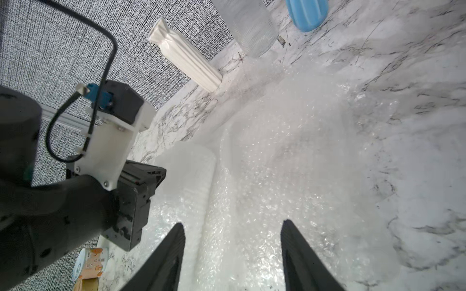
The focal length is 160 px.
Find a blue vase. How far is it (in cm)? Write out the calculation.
Pixel: (308, 11)
Endpoints: (290, 16), (326, 16)
Size in pixels = 326 - 290 = 36 px
Real size ≈ 6.0 cm
Distance from the camera = focal length * real size / size in pixels = 160 * 6.0 / 36 = 26.7 cm
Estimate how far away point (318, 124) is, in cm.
23.7
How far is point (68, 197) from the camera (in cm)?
12.8
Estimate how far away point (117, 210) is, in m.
0.158
